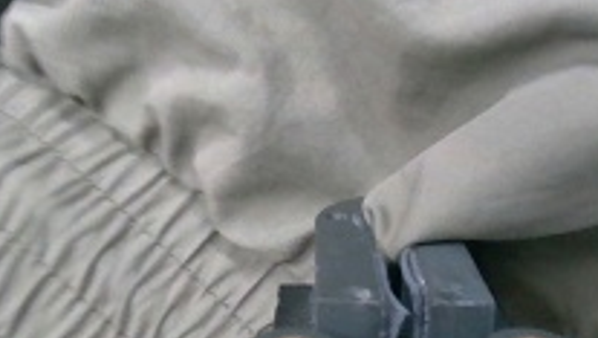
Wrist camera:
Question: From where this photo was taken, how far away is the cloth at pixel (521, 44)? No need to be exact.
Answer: 4 in.

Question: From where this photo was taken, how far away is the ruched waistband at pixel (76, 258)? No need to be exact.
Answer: 7 in.

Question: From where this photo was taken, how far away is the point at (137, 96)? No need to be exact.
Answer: 7 in.

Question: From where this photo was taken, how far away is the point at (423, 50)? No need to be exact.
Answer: 4 in.

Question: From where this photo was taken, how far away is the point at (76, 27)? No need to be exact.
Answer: 7 in.

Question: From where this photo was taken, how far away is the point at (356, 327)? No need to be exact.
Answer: 3 in.

